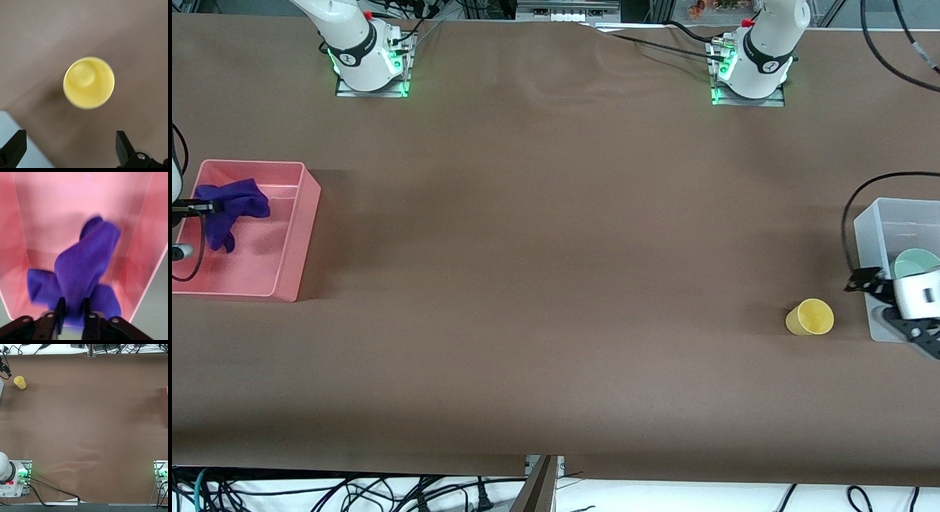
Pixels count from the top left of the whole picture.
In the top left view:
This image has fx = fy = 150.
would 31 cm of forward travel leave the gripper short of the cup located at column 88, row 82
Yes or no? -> No
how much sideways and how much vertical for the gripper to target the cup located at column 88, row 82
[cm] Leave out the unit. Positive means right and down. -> (2.5, -3.6)
